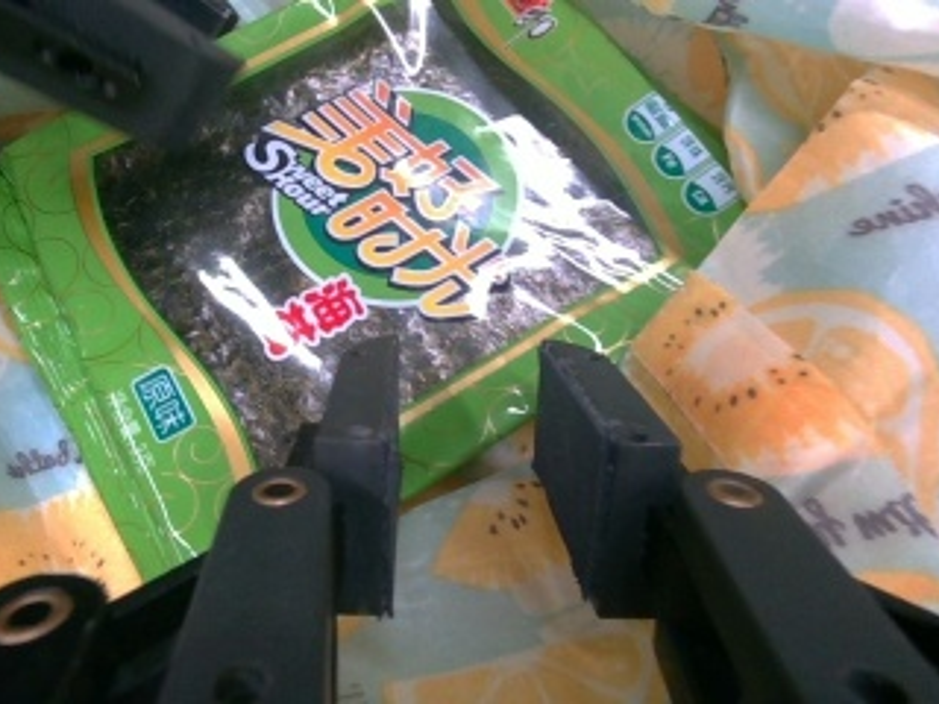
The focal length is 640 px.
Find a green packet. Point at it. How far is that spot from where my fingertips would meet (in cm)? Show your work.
Where the fingertips would meet: at (465, 388), depth ≈ 11.2 cm
Green packet: at (426, 174), depth ≈ 12.7 cm
Ahead = object depth − fingertip depth = 12.7 − 11.2 = 1.5 cm
Right of the fingertips ≈ -0.7 cm
Down from the fingertips ≈ -4.2 cm
Straight-line distance = √(ahead² + right² + down²) = √(1.5² + (-0.7)² + (-4.2)²) = 4.5 cm
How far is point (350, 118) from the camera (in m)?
0.13
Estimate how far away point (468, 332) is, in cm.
11.6
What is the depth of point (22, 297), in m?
0.12
